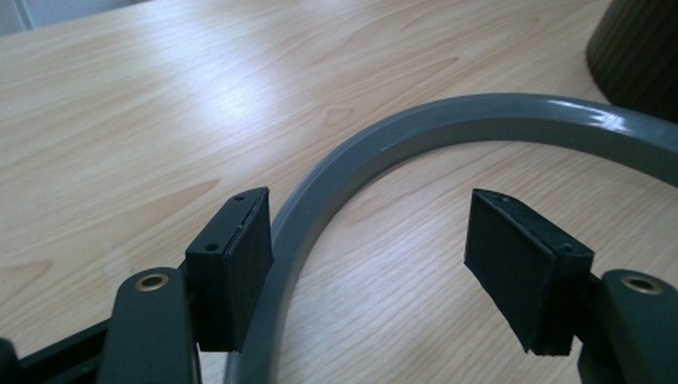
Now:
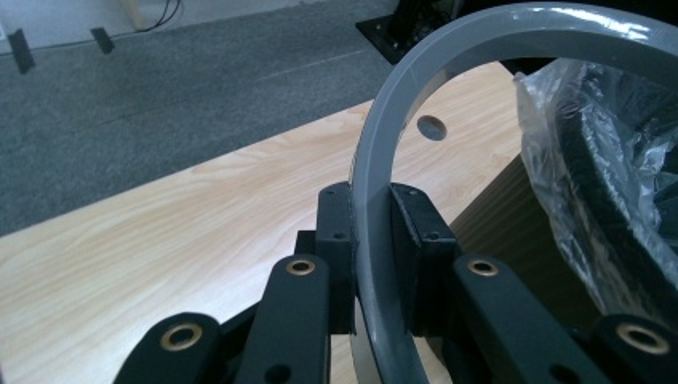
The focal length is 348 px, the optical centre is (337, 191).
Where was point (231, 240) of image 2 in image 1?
[272, 43]
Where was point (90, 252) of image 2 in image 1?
[56, 62]
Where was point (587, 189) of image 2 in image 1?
moved
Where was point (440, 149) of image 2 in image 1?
out of view
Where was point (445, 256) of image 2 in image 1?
on the gripper
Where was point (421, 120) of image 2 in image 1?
out of view
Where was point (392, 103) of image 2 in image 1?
moved
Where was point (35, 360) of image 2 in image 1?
out of view
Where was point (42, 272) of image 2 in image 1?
out of view
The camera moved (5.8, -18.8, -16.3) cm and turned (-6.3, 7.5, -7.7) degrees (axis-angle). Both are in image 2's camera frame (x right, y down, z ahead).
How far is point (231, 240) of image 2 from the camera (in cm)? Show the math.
Match in image 1: (272, 43)
Lens distortion: small
With the camera's turn undone = (272, 43) rotated by (6.3, -7.5, 7.7) degrees = (244, -22)
Disparity in y = -22 - 240 = -262 px
Pixels from centre = -22 - 191 = -213 px
Depth = (focal length · move down - pixels from centre · move ahead) / disparity = (348 · (-18.8) - (-213) · (-16.3)) / (-262) = (-6542.4 - 3471.9) / (-262) = -10014.3 / (-262) = 38.2 cm
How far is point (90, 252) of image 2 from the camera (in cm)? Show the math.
Match in image 1: (56, 62)
Lens distortion: small
With the camera's turn undone = (56, 62) rotated by (6.3, -7.5, 7.7) degrees = (-22, -52)
Disparity in y = -52 - 252 = -304 px
Pixels from centre = -52 - 191 = -243 px
Depth = (focal length · move down - pixels from centre · move ahead) / disparity = (348 · (-18.8) - (-243) · (-16.3)) / (-304) = (-6542.4 - 3960.9) / (-304) = -10503.3 / (-304) = 34.6 cm
